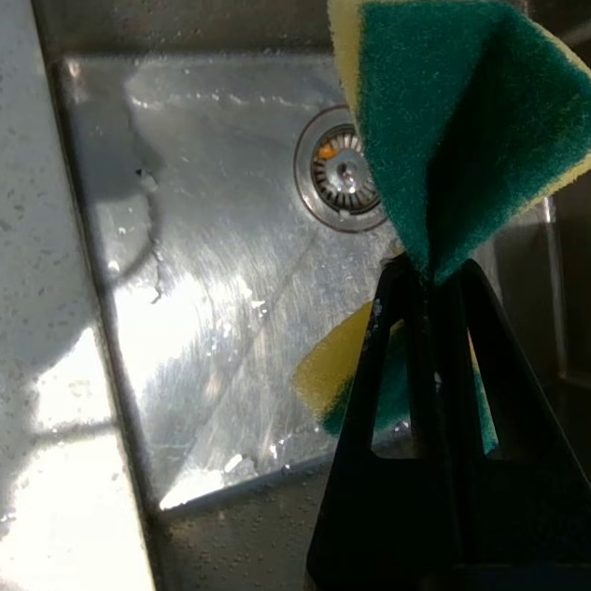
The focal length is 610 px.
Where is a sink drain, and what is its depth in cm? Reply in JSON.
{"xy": [336, 188], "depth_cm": 53.9}
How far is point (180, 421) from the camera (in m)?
0.484
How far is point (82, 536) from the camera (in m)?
0.272
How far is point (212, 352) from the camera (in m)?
0.494
